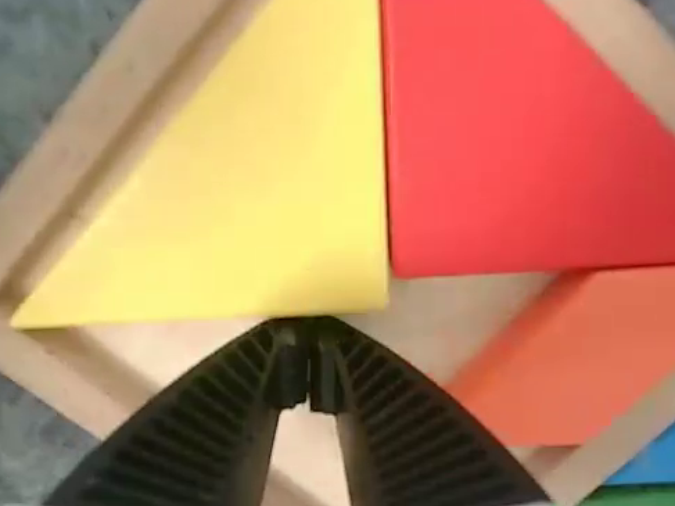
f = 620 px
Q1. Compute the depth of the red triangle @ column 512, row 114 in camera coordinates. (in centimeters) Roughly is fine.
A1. 10 cm

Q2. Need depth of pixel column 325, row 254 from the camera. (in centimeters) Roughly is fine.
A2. 11 cm

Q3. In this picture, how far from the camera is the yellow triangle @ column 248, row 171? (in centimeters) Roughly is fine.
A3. 10 cm

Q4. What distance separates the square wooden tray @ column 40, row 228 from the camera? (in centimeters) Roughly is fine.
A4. 11 cm

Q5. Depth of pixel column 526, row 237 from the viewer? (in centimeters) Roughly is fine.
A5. 11 cm

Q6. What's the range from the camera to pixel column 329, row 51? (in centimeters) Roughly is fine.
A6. 10 cm

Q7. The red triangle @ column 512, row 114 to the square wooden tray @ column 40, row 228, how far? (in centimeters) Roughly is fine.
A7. 8 cm

